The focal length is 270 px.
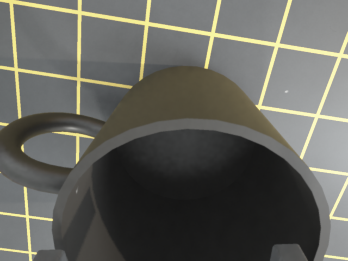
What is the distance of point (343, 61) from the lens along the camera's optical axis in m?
0.14

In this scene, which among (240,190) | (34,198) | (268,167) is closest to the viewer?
(268,167)

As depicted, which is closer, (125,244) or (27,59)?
(125,244)

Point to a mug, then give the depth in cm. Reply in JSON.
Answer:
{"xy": [174, 176], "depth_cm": 17.0}

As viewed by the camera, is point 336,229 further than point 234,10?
Yes

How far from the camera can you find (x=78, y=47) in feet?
0.47

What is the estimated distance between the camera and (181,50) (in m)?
0.14

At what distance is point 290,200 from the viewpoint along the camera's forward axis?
0.358ft

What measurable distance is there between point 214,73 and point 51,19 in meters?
0.09

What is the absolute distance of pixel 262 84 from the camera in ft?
0.49

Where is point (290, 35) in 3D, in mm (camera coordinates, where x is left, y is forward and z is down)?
(-60, 140, -50)

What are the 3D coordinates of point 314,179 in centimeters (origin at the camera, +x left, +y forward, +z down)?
(-4.0, 7.7, 1.4)

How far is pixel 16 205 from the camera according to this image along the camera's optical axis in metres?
0.19

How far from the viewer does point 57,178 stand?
0.09 m

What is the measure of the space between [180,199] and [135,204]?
35 mm

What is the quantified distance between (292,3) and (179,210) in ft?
0.43

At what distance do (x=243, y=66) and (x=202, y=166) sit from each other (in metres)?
0.06

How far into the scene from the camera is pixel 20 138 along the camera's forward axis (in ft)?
0.35
